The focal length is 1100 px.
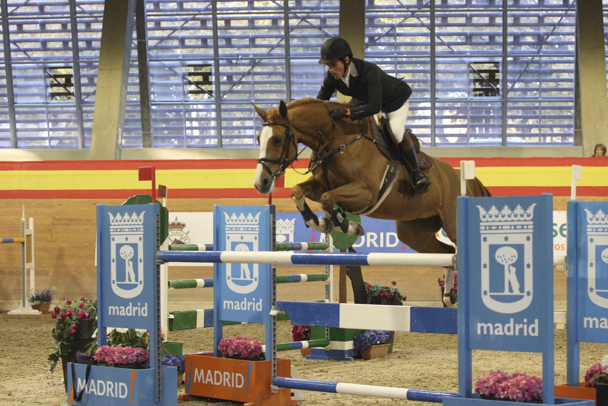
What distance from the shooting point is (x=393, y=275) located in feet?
41.3

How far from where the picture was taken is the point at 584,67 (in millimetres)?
19687

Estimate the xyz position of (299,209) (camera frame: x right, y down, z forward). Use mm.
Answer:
(-22, 36, 5625)

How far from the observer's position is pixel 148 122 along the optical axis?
891 inches

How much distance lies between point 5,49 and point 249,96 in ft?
16.7

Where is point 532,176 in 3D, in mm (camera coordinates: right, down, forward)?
(2624, -301, 12633)

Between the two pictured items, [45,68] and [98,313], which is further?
[45,68]

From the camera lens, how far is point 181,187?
13.2 metres

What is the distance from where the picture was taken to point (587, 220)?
4516 mm

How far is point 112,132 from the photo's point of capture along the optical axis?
1947 cm

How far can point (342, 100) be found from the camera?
19578 mm

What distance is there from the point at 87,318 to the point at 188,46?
16295 mm

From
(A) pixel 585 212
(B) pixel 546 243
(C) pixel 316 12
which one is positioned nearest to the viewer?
(B) pixel 546 243

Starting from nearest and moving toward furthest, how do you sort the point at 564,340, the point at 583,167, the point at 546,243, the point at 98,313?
1. the point at 546,243
2. the point at 98,313
3. the point at 564,340
4. the point at 583,167

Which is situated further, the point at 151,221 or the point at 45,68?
the point at 45,68

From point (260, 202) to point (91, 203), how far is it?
207 cm

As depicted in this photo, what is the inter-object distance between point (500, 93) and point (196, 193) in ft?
34.2

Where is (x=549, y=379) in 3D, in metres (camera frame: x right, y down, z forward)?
(0.82, 0.59, 3.66)

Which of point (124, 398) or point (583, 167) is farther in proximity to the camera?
point (583, 167)

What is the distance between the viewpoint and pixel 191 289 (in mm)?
12852

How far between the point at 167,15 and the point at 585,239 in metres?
18.6

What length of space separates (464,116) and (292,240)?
1032 cm

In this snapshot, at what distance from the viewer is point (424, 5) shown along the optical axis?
21484 mm
